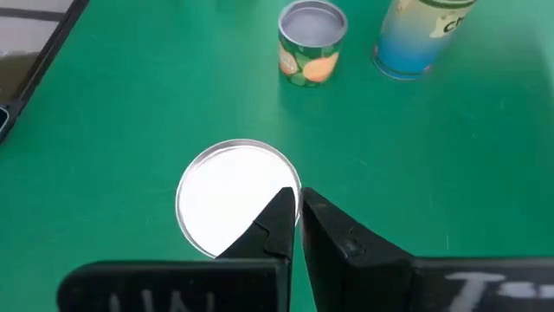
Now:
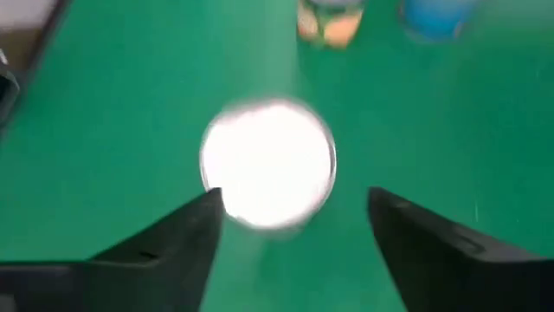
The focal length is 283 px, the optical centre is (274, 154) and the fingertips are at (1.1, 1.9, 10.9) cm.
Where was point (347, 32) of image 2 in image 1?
[325, 71]
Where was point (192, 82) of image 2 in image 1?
[177, 117]
